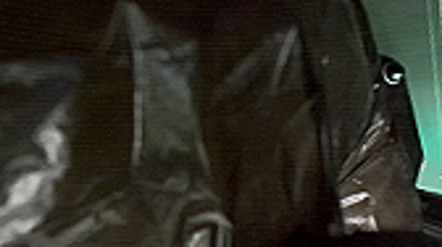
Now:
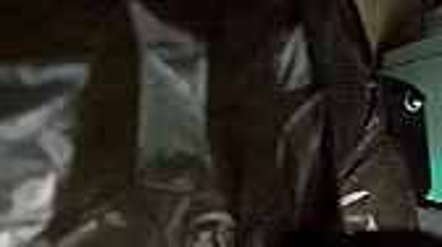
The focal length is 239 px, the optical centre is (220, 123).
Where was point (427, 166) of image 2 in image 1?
[417, 136]
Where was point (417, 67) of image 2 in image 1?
[392, 32]
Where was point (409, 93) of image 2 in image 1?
[387, 66]
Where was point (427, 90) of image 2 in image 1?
[406, 56]
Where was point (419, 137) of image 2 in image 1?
[405, 108]
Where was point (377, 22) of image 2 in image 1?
out of view
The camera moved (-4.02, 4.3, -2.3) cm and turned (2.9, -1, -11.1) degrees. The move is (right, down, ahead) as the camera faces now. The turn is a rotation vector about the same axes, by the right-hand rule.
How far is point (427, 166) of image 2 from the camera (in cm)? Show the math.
In image 1: (417, 136)
Lens distortion: small
With the camera's turn undone = (417, 136) rotated by (-2.9, 1, 11.1) degrees = (418, 187)
Shift in y = 187 - 166 = 21 px
Pixels from centre = 187 - 123 = 64 px
Depth = (focal length * move down - pixels from centre * move ahead) / shift = (239 * 4.3 - 64 * (-2.3)) / 21 = (1027.7 - (-147.2)) / 21 = 1174.9 / 21 = 55.9 cm
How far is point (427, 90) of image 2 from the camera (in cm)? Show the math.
In image 1: (406, 56)
Lens distortion: small
With the camera's turn undone = (406, 56) rotated by (-2.9, 1, 11.1) degrees = (419, 105)
Shift in y = 105 - 90 = 15 px
Pixels from centre = 105 - 123 = -18 px
Depth = (focal length * move down - pixels from centre * move ahead) / shift = (239 * 4.3 - (-18) * (-2.3)) / 15 = (1027.7 - 41.4) / 15 = 986.3 / 15 = 65.8 cm
